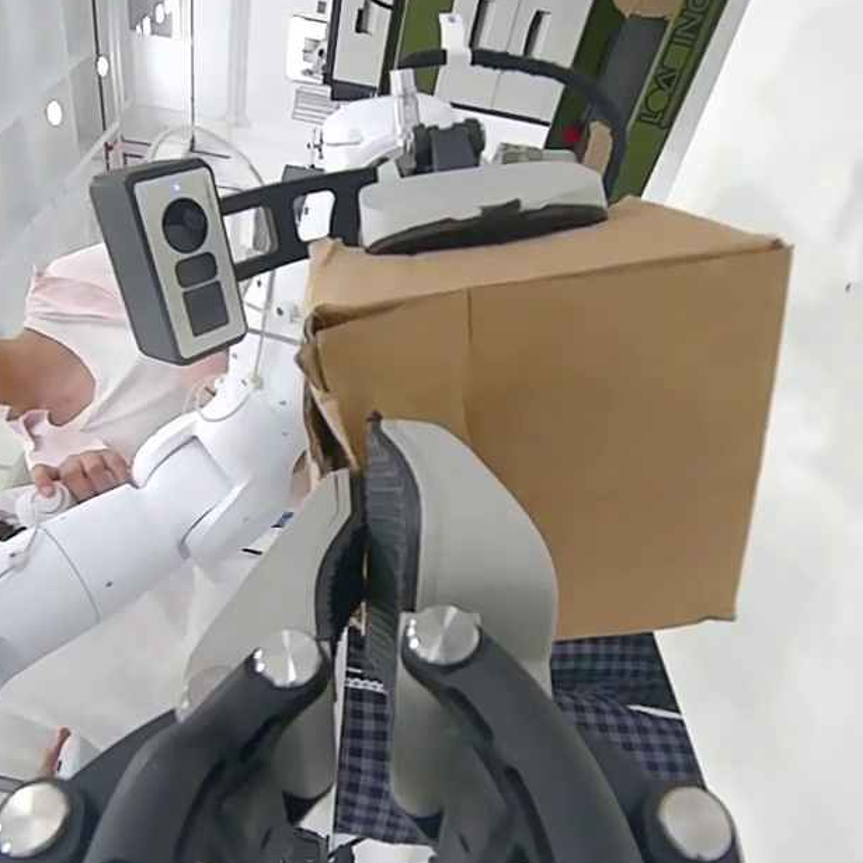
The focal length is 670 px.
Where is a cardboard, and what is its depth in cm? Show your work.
Pixel: (606, 364)
Opposite edges: (308, 377), (762, 442)
Apparent span = sqrt((762 - 308)^2 + (442 - 377)^2) = 459 px
Real span ≈ 9.8 cm
Distance = focal length * real span / apparent span = 670 * 9.8 / 459 = 14.3 cm
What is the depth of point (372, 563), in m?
0.12
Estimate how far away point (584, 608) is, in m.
0.17
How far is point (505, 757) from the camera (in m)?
0.07
